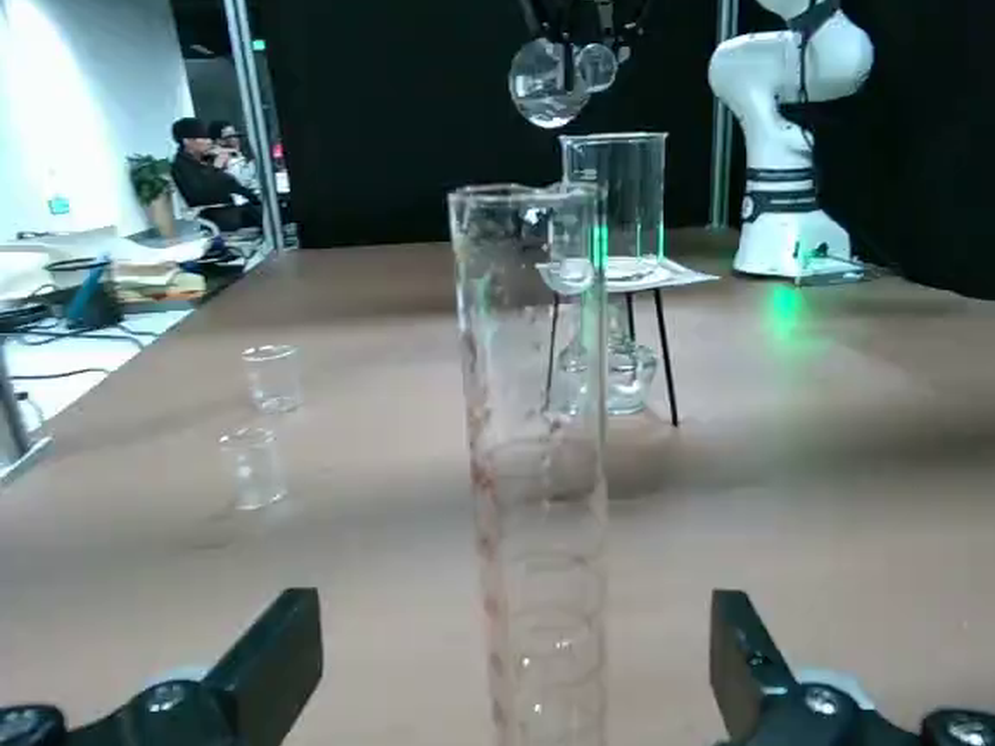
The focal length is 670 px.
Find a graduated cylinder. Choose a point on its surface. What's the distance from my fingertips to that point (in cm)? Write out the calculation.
Where the fingertips would meet: at (520, 600), depth ≈ 15.6 cm
Graduated cylinder: at (532, 477), depth ≈ 13.6 cm
Ahead = object depth - fingertip depth = 13.6 - 15.6 = -2.0 cm
Right of the fingertips ≈ 0.4 cm
Down from the fingertips ≈ -3.1 cm
Total distance = √(ahead² + right² + down²) = √((-2.0)² + 0.4² + (-3.1)²) = 3.7 cm
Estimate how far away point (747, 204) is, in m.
1.171
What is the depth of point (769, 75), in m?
1.053
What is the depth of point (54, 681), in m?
0.335
